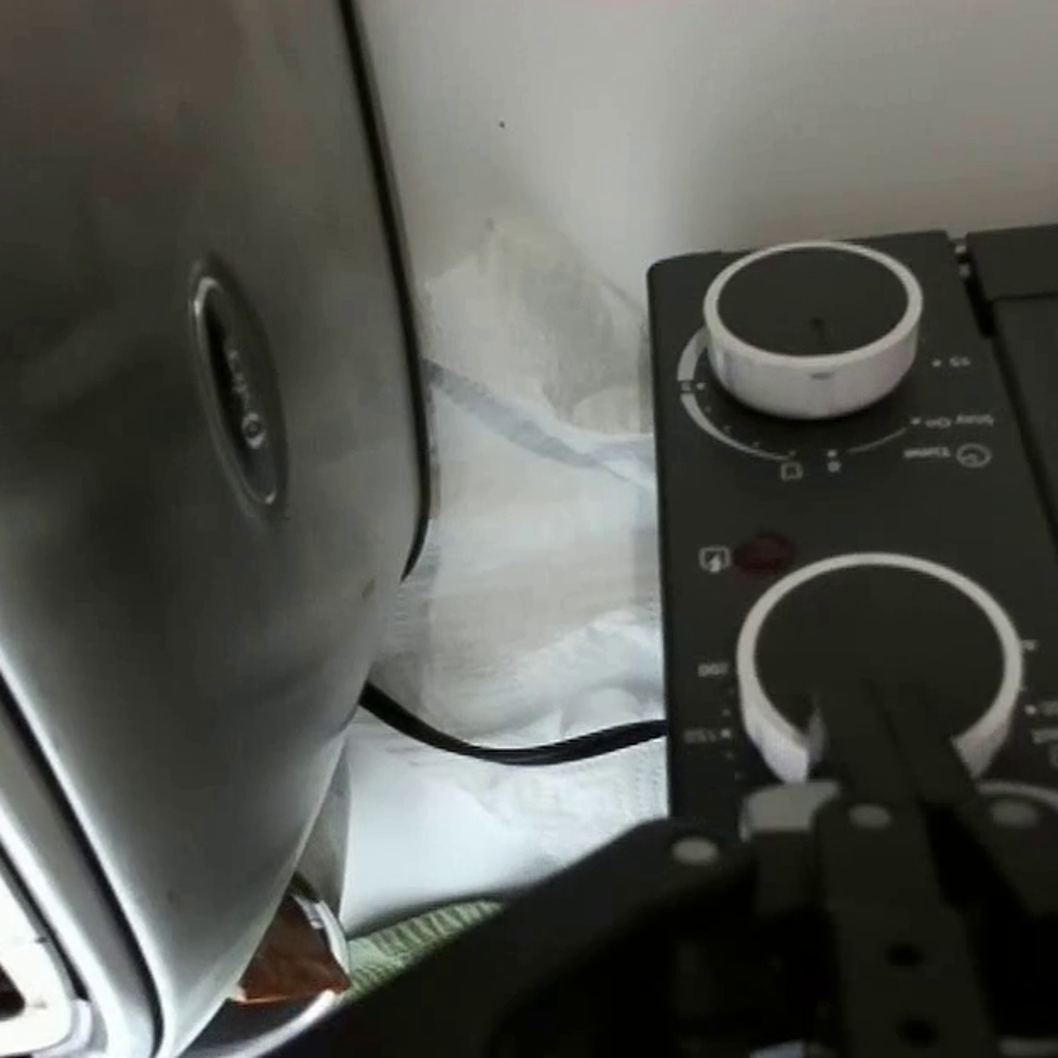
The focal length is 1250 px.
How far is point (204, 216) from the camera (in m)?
0.19
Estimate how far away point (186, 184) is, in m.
0.18
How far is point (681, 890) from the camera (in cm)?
11.3
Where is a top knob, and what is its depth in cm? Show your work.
Pixel: (817, 303)
Opposite edges: (706, 330), (917, 330)
Size in pixels = 917 - 706 = 211 px
Actual size ≈ 3.9 cm
Depth = focal length · actual size / size in pixels = 1250 · 3.9 / 211 = 23.1 cm
